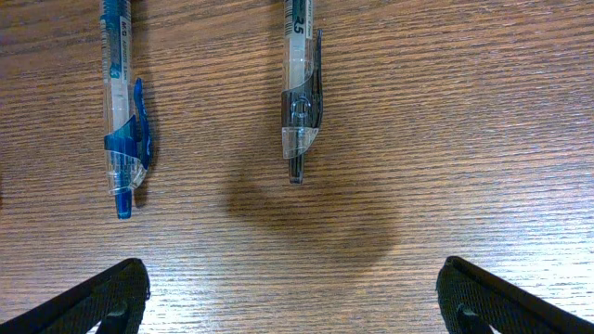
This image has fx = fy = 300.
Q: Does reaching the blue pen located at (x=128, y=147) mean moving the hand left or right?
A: left
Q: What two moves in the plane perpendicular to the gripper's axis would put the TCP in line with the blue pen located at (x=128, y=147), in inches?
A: 2.6 inches to the left; 1.1 inches up
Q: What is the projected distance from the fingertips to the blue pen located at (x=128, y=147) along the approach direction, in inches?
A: about 1.4 inches
